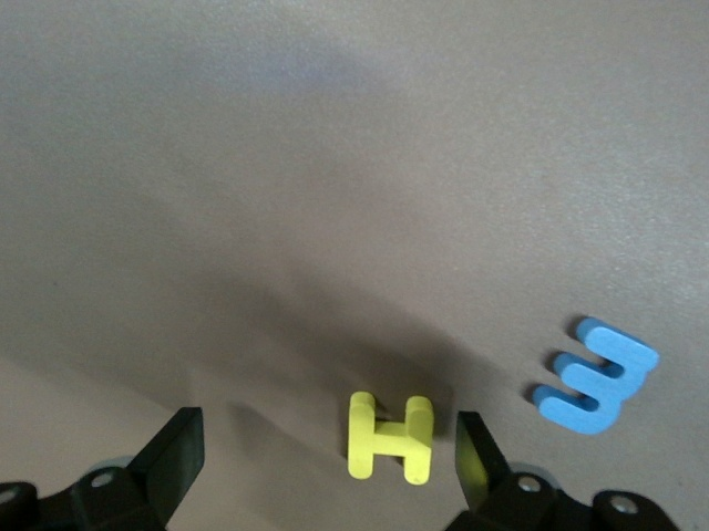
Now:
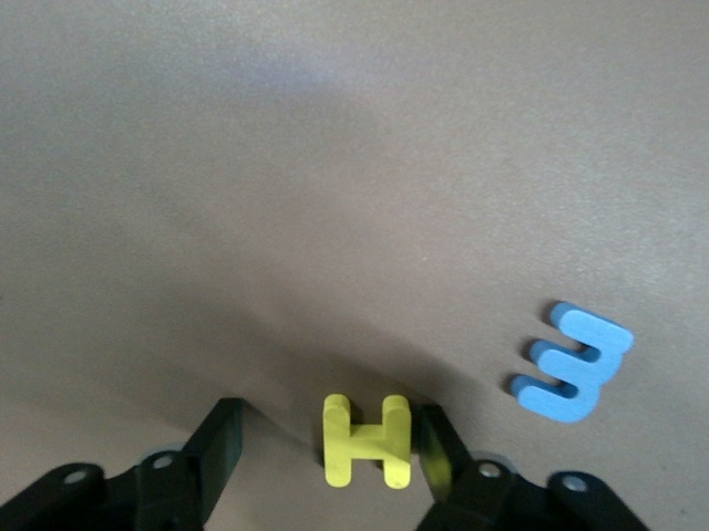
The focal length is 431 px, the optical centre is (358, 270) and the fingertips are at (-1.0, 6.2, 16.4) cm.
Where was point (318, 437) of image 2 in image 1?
[343, 432]
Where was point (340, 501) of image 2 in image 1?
[361, 492]
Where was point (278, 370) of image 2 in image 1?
[301, 355]
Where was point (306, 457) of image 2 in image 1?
[329, 448]
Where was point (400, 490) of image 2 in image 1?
[418, 486]
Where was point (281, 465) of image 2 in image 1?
[304, 453]
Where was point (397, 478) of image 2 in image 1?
[416, 474]
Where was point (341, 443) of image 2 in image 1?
[365, 438]
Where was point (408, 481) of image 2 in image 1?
[426, 478]
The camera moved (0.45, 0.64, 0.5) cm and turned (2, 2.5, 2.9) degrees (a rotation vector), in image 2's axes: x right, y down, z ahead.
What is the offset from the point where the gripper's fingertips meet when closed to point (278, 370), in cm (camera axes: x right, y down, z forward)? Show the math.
In image 1: (301, 355)
Lens distortion: small
Without the rotation = (301, 355) rotated by (-2, -2.5, -2.9) degrees = (286, 375)
Shift in x = 286 - 278 = 8 px, too small to triangulate
Depth by eye ~ 14.5 cm
Right of the camera = (x - centre x) * depth / focal length = (278 - 358) * 14.5 / 431 = -2.7 cm
Down from the camera = (y - centre y) * depth / focal length = (370 - 270) * 14.5 / 431 = 3.4 cm
From the fingertips = (right, down, depth) - fingertips = (-2.7, 3.4, 14.5) - (-1.0, 6.2, 16.4) = (-1.7, -2.8, -1.9) cm
Would the fingertips close on that exact spot? no
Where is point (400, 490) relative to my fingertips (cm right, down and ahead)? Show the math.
In image 1: (418, 486)
Lens distortion: small
Without the rotation = (418, 486) rotated by (-2, -2.5, -2.9) degrees = (411, 501)
Shift in x = 411 - 400 = 11 px
Pixels from centre = 411 - 358 = 53 px
Depth = (focal length * move right - pixels from centre * move ahead) / shift = (431 * 0.45 - 53 * 0.5) / 11 = (193.95 - 26.5) / 11 = 167.45 / 11 = 15.2 cm
Right of the camera = (x - centre x) * depth / focal length = (400 - 358) * 15.2 / 431 = 1.5 cm
Down from the camera = (y - centre y) * depth / focal length = (490 - 270) * 15.2 / 431 = 7.8 cm
From the fingertips = (right, down, depth) - fingertips = (1.5, 7.8, 15.2) - (-1.0, 6.2, 16.4) = (2.5, 1.6, -1.2) cm
Would the fingertips close on that exact spot? maybe
